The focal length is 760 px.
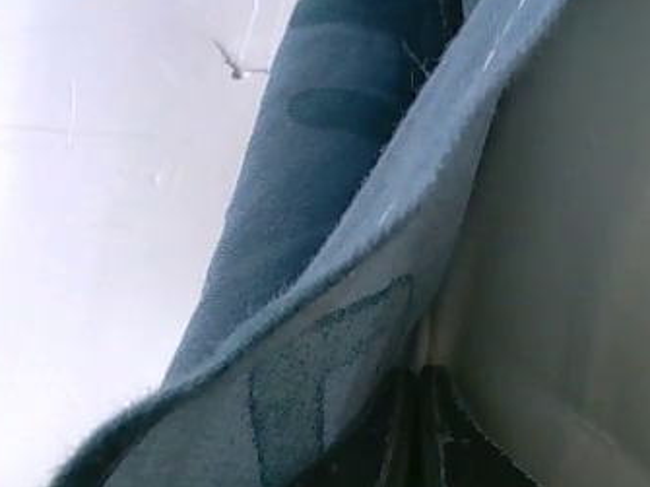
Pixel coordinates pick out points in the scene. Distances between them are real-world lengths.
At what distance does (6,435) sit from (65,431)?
0.050m

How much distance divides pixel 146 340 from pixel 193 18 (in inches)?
11.69

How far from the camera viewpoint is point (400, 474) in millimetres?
92

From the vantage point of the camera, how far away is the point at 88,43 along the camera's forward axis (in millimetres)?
662

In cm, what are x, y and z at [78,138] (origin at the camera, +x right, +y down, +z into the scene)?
(-20.5, -8.8, 68.3)

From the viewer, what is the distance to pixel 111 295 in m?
0.728

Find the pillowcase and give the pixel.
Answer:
(342,158)

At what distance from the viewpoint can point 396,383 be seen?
13.0cm

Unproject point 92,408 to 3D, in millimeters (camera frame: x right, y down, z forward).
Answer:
(-220, 159, 759)

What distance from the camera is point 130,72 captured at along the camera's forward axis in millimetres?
672

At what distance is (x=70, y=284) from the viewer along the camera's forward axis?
72.0cm

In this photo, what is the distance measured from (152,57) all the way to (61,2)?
0.078 m

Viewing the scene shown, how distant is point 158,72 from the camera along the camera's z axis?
2.213 ft

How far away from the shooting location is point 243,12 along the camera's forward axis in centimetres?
66.7
